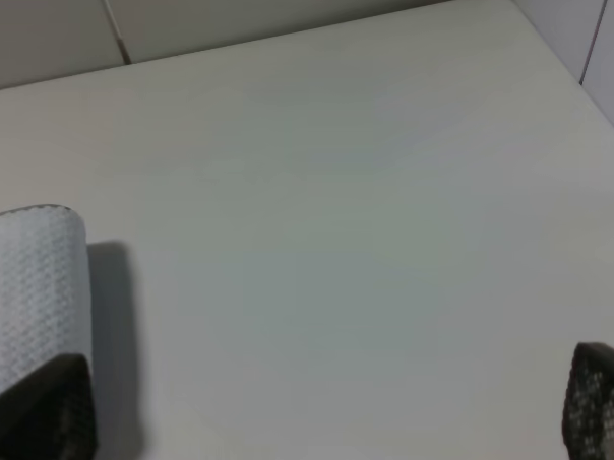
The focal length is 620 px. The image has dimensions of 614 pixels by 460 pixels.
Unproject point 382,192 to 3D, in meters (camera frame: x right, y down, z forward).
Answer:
(0.062, -0.031, 0.505)

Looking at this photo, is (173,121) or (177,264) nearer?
(177,264)

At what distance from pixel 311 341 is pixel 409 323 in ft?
0.22

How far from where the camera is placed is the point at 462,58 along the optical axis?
2.009ft

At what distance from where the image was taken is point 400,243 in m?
0.47

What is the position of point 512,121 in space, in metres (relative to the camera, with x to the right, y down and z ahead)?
(0.180, -0.095, 0.547)

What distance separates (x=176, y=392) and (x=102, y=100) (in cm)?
33.8

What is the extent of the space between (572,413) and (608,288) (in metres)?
0.35

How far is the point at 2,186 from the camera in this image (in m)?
0.55

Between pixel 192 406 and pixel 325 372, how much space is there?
0.288 feet

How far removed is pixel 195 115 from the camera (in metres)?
0.59

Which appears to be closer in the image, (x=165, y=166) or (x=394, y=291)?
(x=394, y=291)

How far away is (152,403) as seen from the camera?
0.40 m

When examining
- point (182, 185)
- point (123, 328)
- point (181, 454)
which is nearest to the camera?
point (181, 454)

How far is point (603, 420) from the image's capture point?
0.10m

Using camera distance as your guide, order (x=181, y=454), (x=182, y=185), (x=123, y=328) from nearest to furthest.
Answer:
(x=181, y=454), (x=123, y=328), (x=182, y=185)

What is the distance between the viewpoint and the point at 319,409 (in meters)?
0.39

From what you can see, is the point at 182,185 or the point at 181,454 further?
the point at 182,185

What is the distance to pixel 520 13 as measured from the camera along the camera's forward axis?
2.142ft

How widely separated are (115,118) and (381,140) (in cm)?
25.6

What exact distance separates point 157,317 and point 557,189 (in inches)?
12.67

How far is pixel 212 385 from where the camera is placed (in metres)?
0.41

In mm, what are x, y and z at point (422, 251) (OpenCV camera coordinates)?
(86, 16, 462)
